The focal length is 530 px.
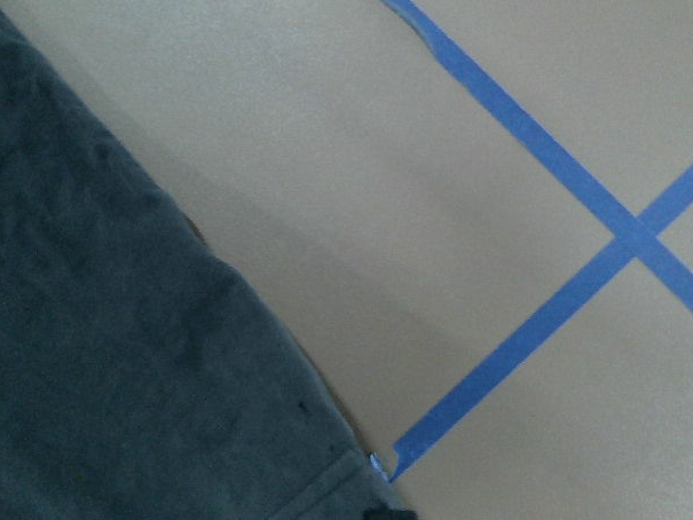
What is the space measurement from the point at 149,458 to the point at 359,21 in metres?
0.188

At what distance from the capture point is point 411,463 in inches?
7.74

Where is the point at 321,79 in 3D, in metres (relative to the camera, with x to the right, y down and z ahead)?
(-0.010, -0.072, 0.212)

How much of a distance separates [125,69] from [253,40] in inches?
2.18

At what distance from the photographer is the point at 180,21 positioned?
0.220 m

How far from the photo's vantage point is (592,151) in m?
0.199

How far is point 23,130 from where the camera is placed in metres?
0.215

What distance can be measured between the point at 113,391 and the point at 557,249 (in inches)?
6.93

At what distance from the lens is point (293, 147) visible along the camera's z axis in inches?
8.29

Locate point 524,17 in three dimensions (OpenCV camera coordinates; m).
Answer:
(0.069, -0.095, 0.206)

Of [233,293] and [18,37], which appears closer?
[233,293]

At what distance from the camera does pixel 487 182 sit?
202 mm

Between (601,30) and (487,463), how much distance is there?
170 mm

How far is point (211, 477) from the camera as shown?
0.636 feet

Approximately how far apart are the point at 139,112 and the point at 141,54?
0.083 feet

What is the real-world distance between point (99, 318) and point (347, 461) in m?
0.109

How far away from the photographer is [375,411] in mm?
199

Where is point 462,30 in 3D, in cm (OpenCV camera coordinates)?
(4.6, -9.1, 20.8)

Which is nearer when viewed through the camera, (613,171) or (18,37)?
(613,171)

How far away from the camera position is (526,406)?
0.194 metres
